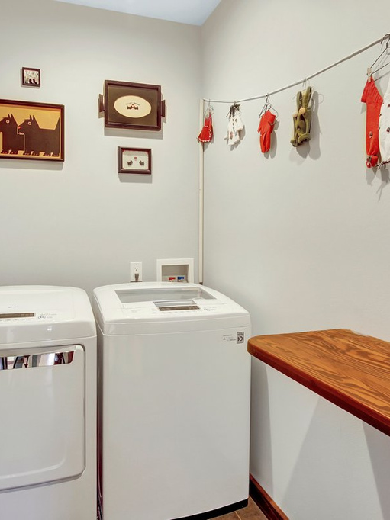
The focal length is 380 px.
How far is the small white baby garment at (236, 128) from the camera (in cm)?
202.1
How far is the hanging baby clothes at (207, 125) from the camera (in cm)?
233.8
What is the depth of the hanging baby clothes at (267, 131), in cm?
169.7
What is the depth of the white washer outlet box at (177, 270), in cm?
250.0
